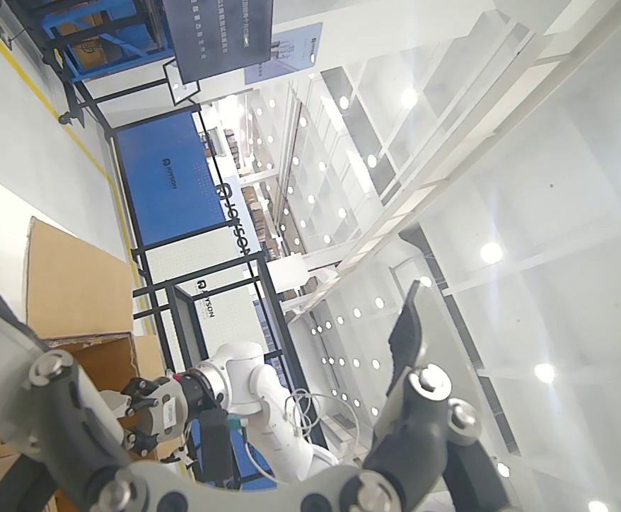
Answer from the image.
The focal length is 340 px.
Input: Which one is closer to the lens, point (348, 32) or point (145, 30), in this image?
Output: point (145, 30)
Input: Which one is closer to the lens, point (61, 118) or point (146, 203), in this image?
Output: point (61, 118)
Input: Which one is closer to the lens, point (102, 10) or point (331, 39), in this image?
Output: point (102, 10)
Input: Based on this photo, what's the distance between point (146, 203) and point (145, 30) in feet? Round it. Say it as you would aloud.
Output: five feet
